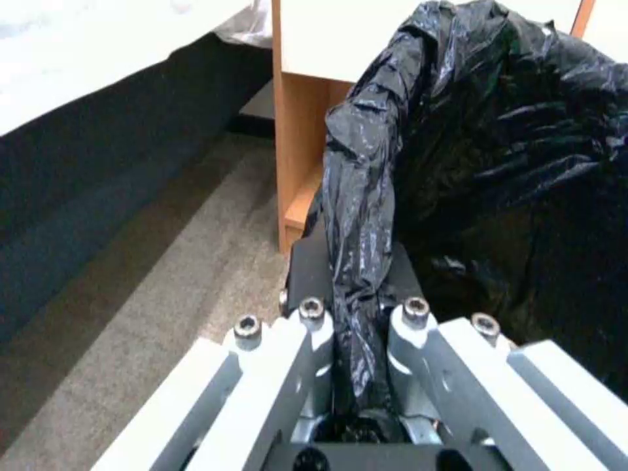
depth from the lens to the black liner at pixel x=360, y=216 10.8 centimetres, roughly.
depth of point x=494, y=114 16.8 centimetres, roughly.
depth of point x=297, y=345 8.3 centimetres, roughly.
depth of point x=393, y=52 14.1 centimetres, roughly.
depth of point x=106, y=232 36.9 centimetres, roughly.
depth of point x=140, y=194 41.1 centimetres, roughly.
